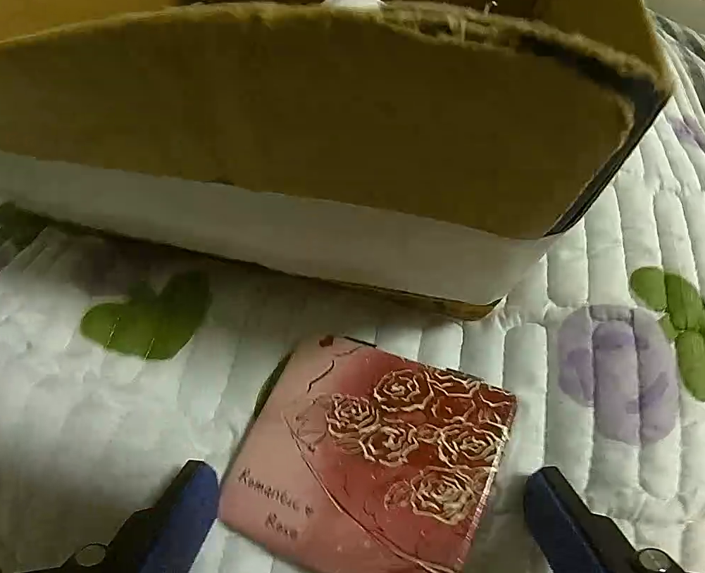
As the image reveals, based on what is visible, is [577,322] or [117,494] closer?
[117,494]

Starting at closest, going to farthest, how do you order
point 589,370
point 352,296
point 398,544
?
point 398,544 → point 589,370 → point 352,296

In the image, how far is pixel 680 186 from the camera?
148mm

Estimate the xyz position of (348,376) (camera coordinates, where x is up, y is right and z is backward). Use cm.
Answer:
(-2.6, -0.1, -12.6)

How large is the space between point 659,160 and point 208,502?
0.23 meters

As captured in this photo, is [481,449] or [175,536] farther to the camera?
[481,449]

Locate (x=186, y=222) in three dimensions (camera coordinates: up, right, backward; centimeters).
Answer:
(1.9, -4.8, -11.8)

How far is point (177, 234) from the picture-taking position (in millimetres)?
128

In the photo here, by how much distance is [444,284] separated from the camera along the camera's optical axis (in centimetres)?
12.1

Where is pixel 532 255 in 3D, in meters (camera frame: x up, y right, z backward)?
(0.009, 0.045, -0.103)

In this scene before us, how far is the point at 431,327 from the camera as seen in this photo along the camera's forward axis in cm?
14.5

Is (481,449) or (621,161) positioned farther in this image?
(481,449)

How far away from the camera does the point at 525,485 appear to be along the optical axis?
10.4cm

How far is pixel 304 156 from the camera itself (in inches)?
3.31

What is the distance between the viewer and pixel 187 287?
14.8 centimetres

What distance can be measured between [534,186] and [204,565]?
0.13m

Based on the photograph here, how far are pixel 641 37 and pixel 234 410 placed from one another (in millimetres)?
144

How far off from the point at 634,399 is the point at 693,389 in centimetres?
2.4

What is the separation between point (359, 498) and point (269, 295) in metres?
0.07

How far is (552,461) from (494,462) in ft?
0.07

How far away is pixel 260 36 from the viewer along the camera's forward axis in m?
0.06

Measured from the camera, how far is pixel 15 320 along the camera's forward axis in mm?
129

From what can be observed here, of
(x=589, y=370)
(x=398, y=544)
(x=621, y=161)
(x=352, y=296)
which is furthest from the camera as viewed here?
(x=352, y=296)
